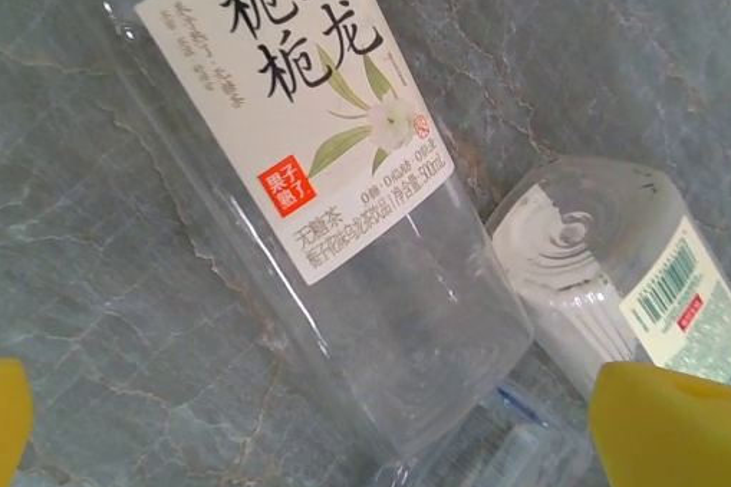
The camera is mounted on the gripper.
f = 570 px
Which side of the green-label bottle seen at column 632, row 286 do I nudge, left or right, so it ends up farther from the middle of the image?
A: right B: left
B

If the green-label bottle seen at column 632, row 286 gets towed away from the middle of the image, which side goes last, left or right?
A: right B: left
B

